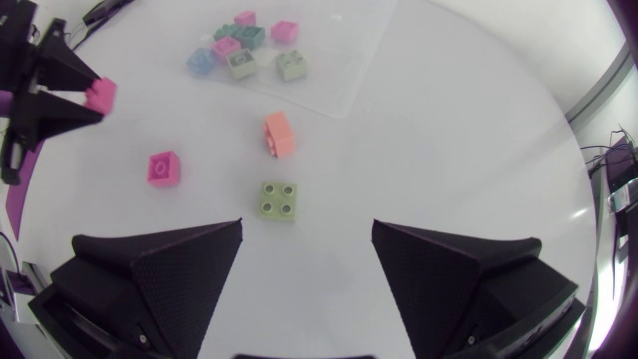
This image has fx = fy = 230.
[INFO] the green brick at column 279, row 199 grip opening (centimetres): 3.0
